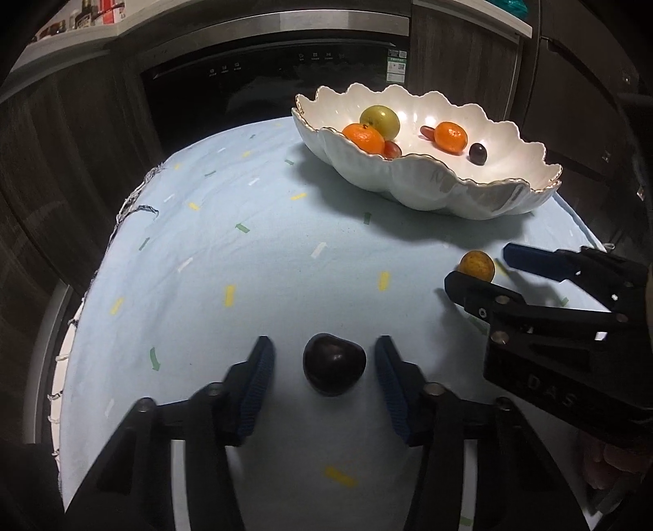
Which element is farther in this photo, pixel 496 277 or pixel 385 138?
pixel 385 138

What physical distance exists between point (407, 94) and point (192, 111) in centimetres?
45.0

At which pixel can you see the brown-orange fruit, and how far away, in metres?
(476,265), 0.134 metres

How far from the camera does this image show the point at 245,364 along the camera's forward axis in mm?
96

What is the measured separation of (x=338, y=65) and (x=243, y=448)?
597mm

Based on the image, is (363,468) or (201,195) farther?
(201,195)

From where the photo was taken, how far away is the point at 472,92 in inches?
16.31

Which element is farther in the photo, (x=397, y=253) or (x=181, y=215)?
(x=181, y=215)

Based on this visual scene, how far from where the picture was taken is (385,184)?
160 mm

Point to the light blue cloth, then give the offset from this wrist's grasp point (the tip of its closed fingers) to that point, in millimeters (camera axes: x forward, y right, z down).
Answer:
[245,261], offset (33, -52, -45)

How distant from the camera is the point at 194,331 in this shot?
5.17 inches

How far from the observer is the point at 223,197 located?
214 mm

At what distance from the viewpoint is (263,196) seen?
0.691 ft

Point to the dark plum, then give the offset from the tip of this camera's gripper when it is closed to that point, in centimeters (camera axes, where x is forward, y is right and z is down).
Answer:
[334,363], offset (-2.8, 0.5, 0.2)

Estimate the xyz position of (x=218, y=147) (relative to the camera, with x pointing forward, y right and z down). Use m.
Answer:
(0.295, -0.144, -0.179)

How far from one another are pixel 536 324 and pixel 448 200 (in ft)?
0.33

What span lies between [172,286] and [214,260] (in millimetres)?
35

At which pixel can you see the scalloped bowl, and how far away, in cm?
[445, 184], 12.8 cm

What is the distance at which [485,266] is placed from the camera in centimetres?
13.3

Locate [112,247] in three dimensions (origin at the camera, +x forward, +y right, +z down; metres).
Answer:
(0.171, -0.193, -0.027)

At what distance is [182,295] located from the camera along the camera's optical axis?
0.481 feet
